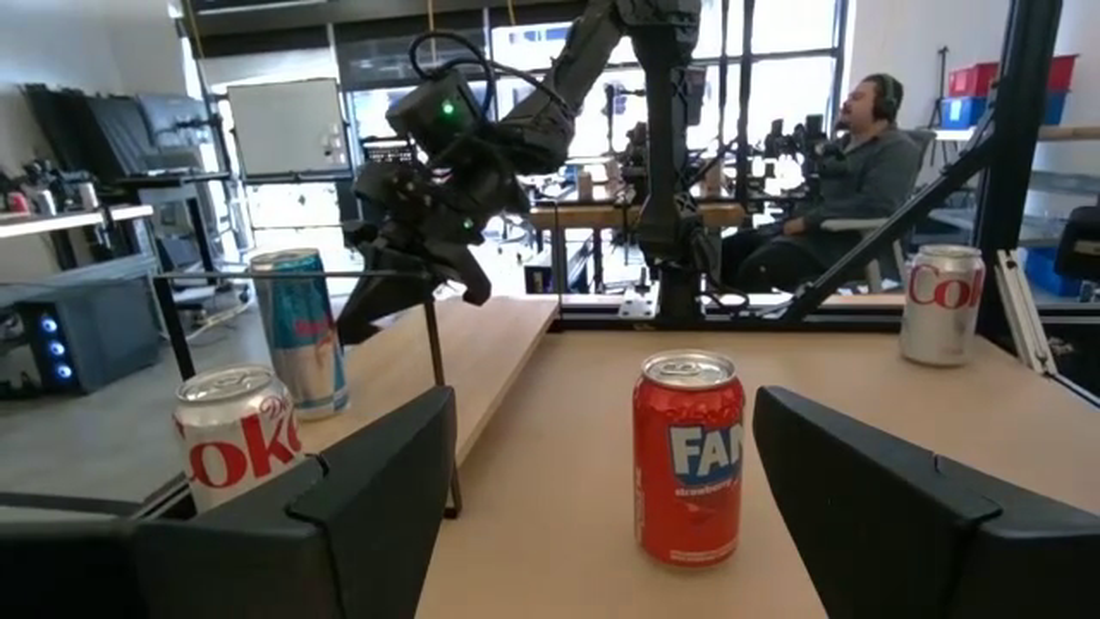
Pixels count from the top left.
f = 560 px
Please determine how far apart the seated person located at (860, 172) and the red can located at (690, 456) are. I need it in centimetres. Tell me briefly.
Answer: Around 200.0 centimetres, point to point.
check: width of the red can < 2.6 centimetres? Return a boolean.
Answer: false
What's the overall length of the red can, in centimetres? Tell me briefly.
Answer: Roughly 12.9 centimetres.
